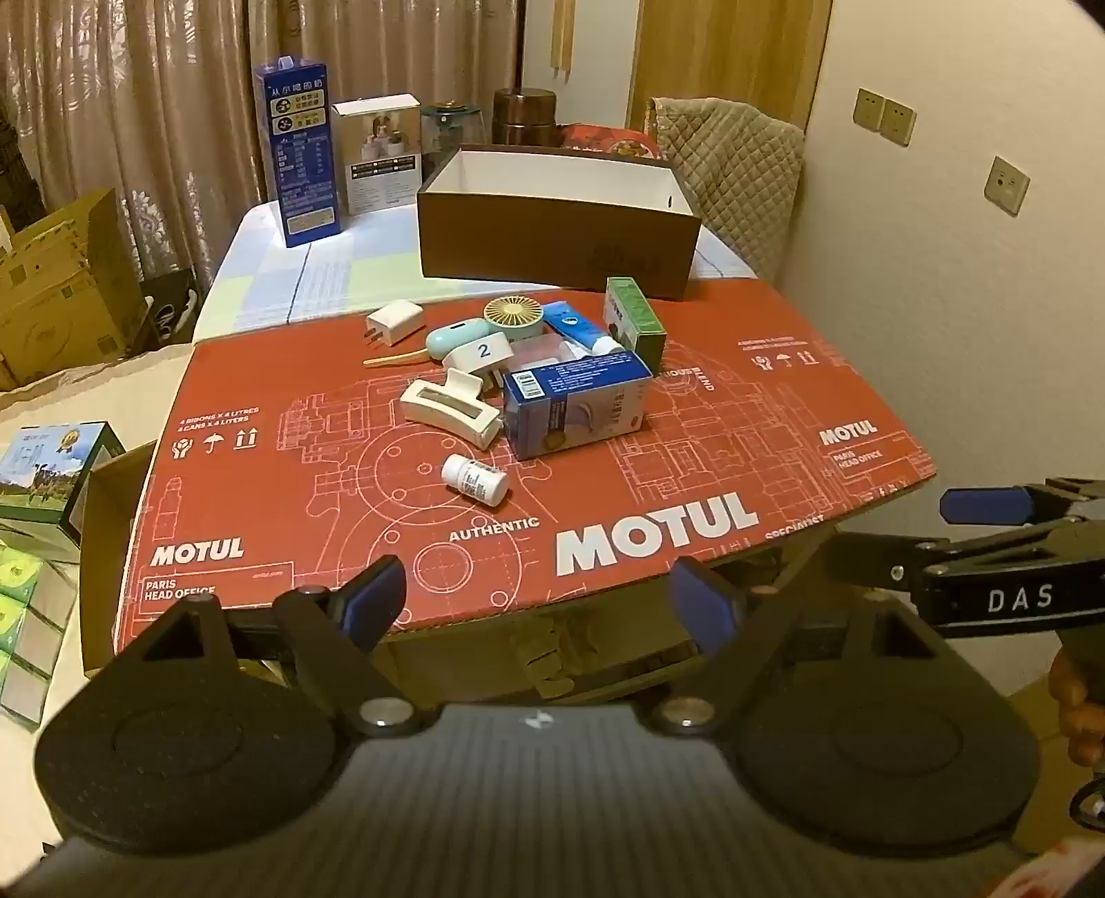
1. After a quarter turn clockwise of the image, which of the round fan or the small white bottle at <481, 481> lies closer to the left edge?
The small white bottle.
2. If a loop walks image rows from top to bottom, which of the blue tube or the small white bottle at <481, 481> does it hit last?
The small white bottle.
